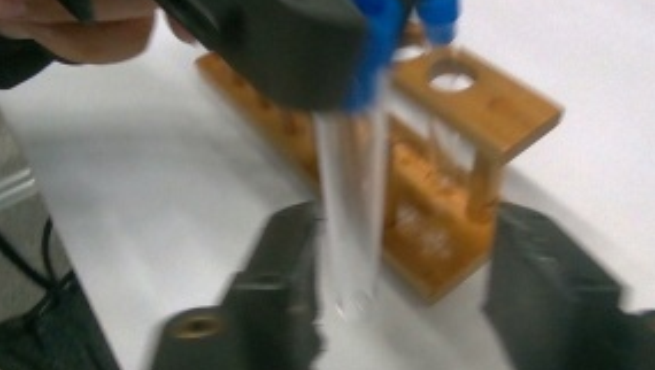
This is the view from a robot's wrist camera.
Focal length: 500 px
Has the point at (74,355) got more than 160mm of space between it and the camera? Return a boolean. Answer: true
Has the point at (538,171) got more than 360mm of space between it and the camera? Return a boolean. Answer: false
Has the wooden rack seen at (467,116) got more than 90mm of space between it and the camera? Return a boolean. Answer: true
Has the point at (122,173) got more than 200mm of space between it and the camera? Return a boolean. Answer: true
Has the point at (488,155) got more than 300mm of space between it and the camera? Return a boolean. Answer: false
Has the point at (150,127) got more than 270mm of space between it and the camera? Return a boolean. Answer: true
